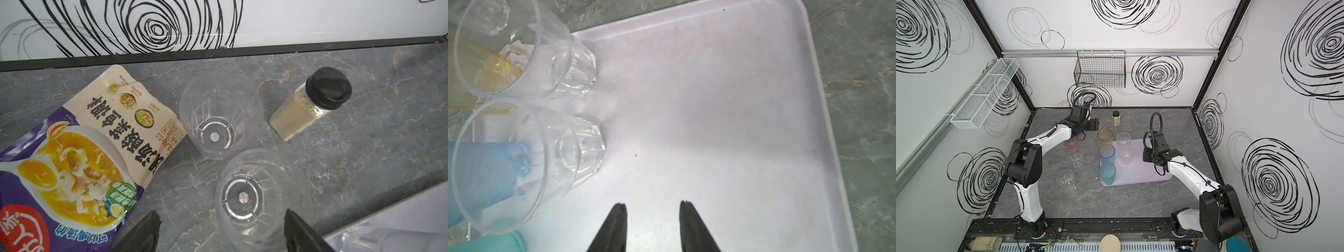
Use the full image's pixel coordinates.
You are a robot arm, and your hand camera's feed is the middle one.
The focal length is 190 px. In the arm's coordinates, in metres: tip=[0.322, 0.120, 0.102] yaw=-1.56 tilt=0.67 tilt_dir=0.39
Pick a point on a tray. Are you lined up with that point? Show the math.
Tray: at (737, 84)
Where the gripper would land if lowered vertically: (675, 174)
Gap right in the image ≈ 0.060 m
Gap up in the image ≈ 0.079 m
Image right, in the arm's axes = (cos(yaw), sin(yaw)) = (cos(-1.56), sin(-1.56)) = (0.011, -1.000)
Image up, in the arm's axes = (-sin(yaw), cos(yaw)) = (1.000, 0.011)
Move = gap right × image right + gap up × image up = 0.060 × (0.011, -1.000) + 0.079 × (1.000, 0.011) = (0.080, -0.059) m
Goal = tip + move = (0.322, 0.120) + (0.080, -0.059) = (0.402, 0.061) m
Length of the move = √(0.080² + (-0.059)²) = 0.099 m
Lined up (within 0.02 m)? 0.099 ≥ 0.02, so no
